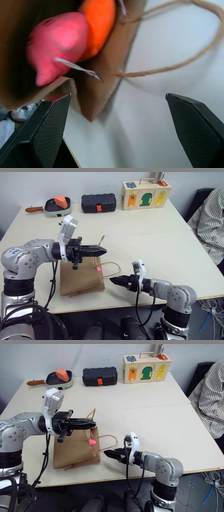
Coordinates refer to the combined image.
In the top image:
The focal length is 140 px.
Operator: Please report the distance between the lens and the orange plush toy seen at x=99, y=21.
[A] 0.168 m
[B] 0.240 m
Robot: A
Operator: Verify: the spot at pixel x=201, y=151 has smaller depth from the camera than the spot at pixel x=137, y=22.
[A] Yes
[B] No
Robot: A
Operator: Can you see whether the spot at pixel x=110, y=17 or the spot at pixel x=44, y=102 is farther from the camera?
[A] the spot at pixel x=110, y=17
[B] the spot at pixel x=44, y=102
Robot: A
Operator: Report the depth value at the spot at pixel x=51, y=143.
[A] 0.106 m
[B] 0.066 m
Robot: B
